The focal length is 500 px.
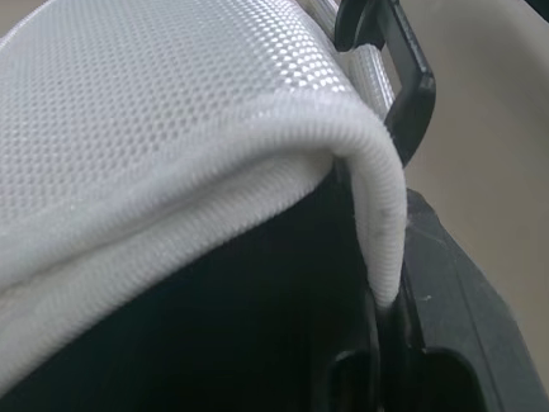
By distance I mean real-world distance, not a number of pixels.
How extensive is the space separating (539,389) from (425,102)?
0.139 feet

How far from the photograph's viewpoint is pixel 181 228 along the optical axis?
58 mm

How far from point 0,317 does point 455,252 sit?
0.058 metres

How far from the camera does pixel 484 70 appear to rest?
19.9 cm

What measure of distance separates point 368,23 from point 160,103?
0.051 metres

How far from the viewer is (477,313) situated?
61 mm

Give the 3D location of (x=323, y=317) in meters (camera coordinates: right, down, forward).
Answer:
(0.006, 0.013, 0.061)

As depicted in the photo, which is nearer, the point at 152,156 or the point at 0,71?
the point at 152,156

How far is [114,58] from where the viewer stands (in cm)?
7.1

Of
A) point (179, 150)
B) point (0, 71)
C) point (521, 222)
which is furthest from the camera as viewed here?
point (521, 222)

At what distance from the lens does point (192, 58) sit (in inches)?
2.58

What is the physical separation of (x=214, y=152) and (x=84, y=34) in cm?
3.8

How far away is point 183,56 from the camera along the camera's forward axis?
6.6 cm

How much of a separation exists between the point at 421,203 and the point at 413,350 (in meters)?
0.023

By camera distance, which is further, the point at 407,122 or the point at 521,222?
the point at 521,222

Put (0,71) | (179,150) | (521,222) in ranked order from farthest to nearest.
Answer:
(521,222), (0,71), (179,150)

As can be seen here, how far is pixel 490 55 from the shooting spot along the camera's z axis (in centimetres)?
20.5

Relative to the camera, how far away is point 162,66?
6.6cm

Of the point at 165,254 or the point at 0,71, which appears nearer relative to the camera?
the point at 165,254

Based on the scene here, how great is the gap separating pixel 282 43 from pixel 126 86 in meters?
0.021

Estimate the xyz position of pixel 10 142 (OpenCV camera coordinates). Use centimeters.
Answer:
(-3.5, -0.9, 6.9)

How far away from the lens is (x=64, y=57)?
0.250 ft

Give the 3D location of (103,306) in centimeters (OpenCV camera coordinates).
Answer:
(-1.9, 1.1, 5.9)
